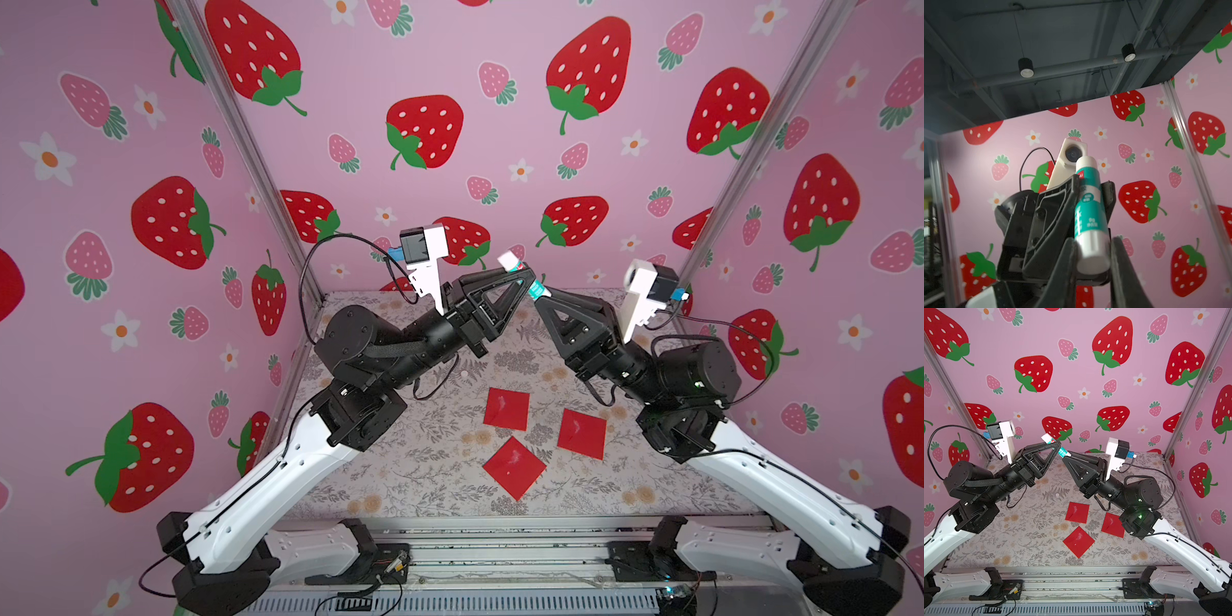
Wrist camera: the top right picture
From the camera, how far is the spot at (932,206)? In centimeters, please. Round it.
approx. 61 cm
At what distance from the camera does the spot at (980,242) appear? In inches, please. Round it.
approx. 25 in
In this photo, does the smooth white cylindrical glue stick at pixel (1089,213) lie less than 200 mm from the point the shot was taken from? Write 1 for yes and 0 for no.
1
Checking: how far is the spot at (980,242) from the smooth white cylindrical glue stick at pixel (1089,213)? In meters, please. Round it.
approx. 0.70 m
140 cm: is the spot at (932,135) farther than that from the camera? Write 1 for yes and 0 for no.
0
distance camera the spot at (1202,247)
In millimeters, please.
approx. 686 mm
